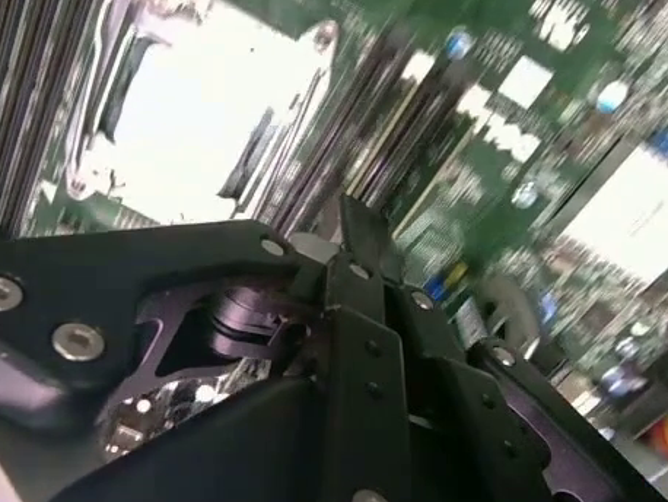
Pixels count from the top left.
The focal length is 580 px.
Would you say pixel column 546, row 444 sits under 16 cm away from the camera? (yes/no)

Yes.

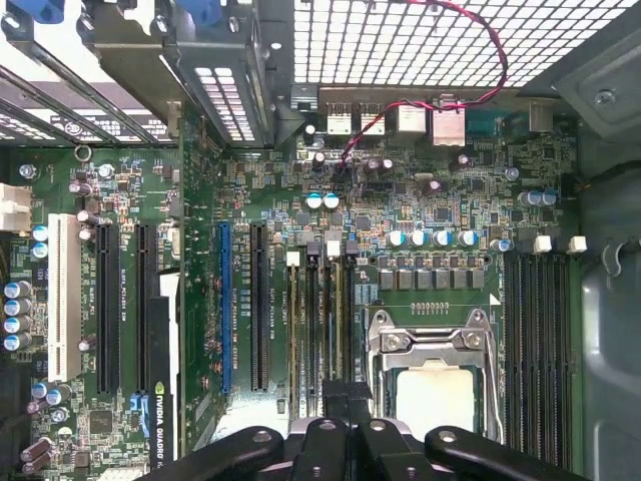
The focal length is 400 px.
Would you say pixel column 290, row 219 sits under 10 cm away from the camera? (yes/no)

No.

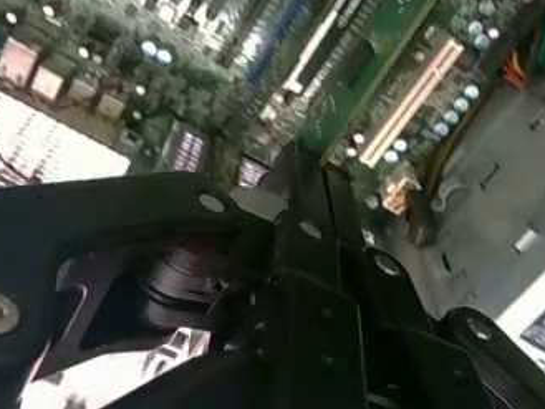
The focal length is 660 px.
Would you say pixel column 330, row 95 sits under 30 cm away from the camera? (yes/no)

Yes.

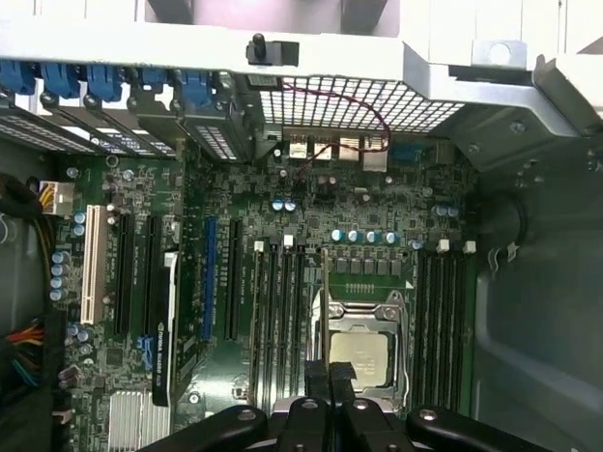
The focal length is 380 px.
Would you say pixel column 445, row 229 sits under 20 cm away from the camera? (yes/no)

No.

